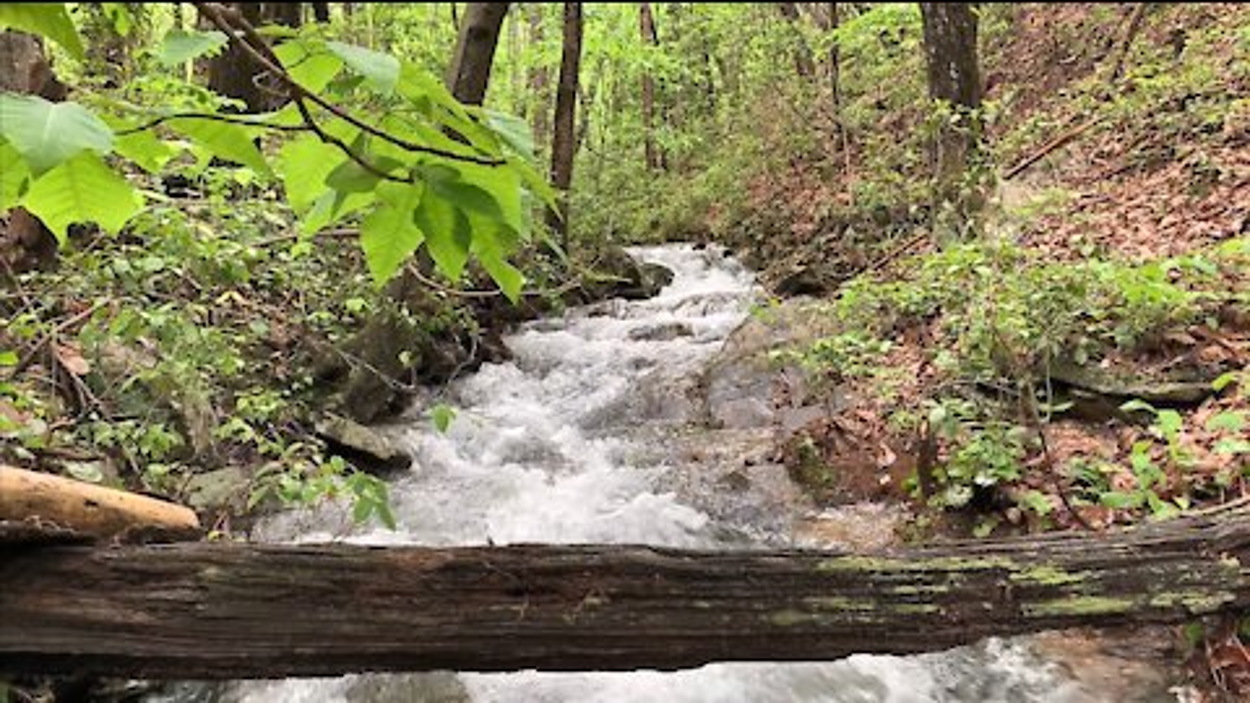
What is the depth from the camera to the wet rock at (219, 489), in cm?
534.4
